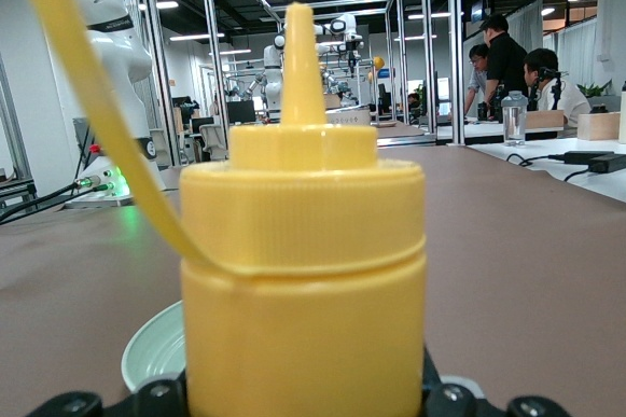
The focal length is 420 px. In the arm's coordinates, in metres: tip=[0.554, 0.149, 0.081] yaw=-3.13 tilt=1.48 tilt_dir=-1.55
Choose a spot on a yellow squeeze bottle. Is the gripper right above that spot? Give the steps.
Yellow squeeze bottle: pixel (305, 325)
Spot straight below the gripper: below the image
Error right in the image ~ 0.006 m
Error up in the image ~ -0.071 m, ignoring height (the point only appears above the landing spot because of the viewpoint)
Image right, in the arm's axes = (cos(yaw), sin(yaw)) = (cos(-3.13), sin(-3.13)) = (-1.000, -0.012)
Image up, in the arm's axes = (-sin(yaw), cos(yaw)) = (0.012, -1.000)
Move = error right * image right + error up * image up = 0.006 * (-1.000, -0.012) + (-0.071) * (0.012, -1.000) = (-0.007, 0.071) m
Goal = tip + move = (0.554, 0.149) + (-0.007, 0.071) = (0.547, 0.220) m
Distance to move = sqrt((-0.007)**2 + 0.071**2) = 0.071 m
Lined up (within 0.02 m)? 0.071 >= 0.02, so no
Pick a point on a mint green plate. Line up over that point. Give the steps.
Mint green plate: pixel (154, 352)
Spot straight below the gripper: below the image
Error right in the image ~ -0.139 m
Error up in the image ~ 0.129 m
Image right, in the arm's axes = (cos(yaw), sin(yaw)) = (cos(-3.13), sin(-3.13)) = (-1.000, -0.012)
Image up, in the arm's axes = (-sin(yaw), cos(yaw)) = (0.012, -1.000)
Move = error right * image right + error up * image up = -0.139 * (-1.000, -0.012) + 0.129 * (0.012, -1.000) = (0.141, -0.127) m
Goal = tip + move = (0.554, 0.149) + (0.141, -0.127) = (0.695, 0.022) m
Distance to move = sqrt(0.141**2 + (-0.127)**2) = 0.190 m
Lined up already (within 0.02 m)? 0.190 >= 0.02, so no
